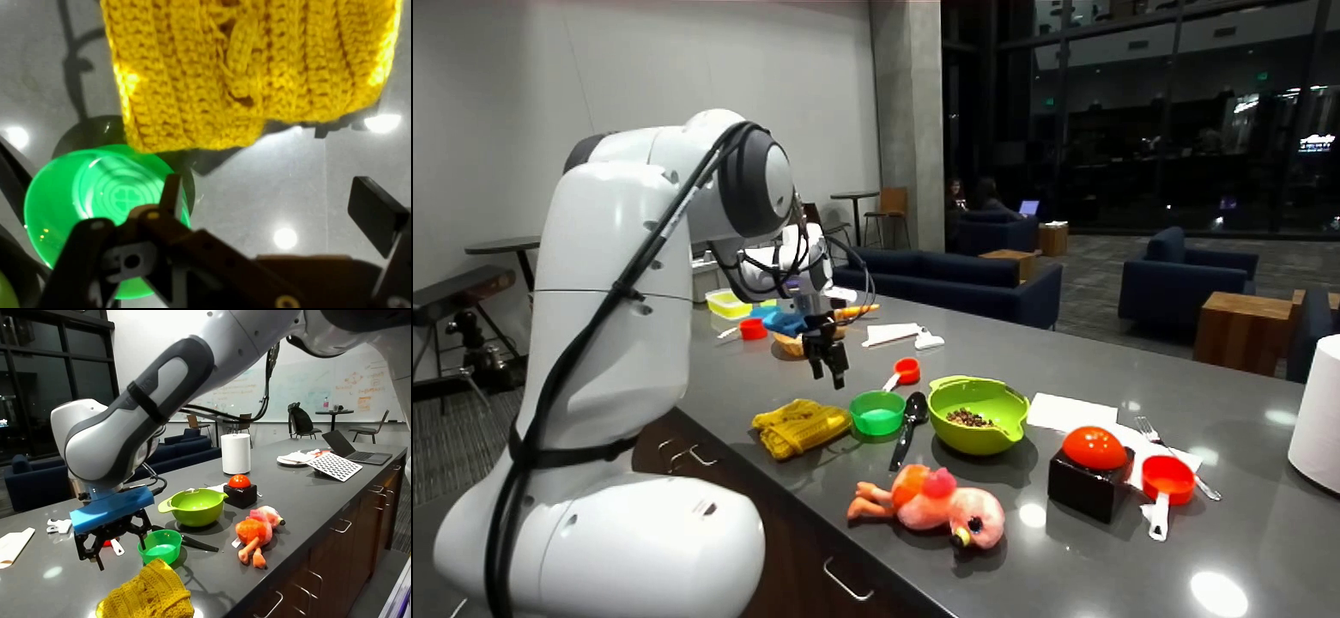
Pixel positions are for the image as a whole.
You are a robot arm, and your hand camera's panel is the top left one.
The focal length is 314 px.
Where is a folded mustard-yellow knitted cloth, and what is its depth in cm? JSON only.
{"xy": [252, 72], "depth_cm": 17.6}
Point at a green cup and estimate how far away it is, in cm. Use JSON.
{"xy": [115, 188], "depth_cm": 25.0}
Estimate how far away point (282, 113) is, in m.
0.189
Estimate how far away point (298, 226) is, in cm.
25.5
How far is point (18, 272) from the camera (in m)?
0.302
